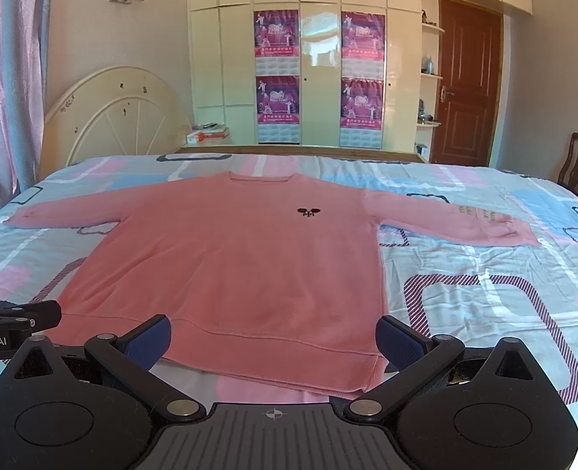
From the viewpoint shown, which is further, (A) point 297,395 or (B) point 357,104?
(B) point 357,104

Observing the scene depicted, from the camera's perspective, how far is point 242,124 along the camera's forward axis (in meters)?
2.680

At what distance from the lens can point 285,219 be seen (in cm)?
57.4

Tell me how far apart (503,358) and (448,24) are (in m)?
3.525

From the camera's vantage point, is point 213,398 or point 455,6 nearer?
point 213,398

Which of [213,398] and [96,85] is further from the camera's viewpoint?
[96,85]

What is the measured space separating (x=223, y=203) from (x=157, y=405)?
1.962 ft

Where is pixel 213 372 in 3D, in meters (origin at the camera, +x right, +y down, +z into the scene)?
(-0.079, 0.146, 0.301)

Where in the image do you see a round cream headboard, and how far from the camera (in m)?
(116, 116), 1.431 m

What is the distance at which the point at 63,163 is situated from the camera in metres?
1.084

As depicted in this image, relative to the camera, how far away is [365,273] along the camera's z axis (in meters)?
0.443

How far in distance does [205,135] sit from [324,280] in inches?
93.34

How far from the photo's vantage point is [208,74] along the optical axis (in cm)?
244.8

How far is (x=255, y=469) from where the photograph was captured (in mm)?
40

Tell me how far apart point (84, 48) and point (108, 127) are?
0.471 m

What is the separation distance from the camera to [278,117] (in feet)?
8.618

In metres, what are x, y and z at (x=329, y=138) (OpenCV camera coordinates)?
(0.367, -0.866, 2.694)

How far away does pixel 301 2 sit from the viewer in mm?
2070
